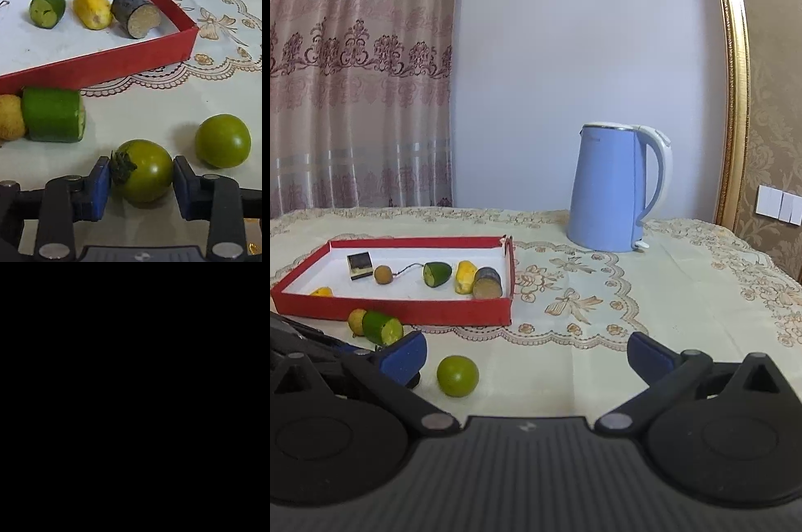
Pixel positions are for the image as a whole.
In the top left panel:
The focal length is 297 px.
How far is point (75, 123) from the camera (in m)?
0.165
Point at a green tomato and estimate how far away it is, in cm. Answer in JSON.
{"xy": [142, 170], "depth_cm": 13.7}
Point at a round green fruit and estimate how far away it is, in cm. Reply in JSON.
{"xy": [222, 140], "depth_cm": 17.2}
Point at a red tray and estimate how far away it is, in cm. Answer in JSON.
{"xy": [65, 72], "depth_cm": 18.9}
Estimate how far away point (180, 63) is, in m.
0.263
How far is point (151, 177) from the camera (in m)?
0.136
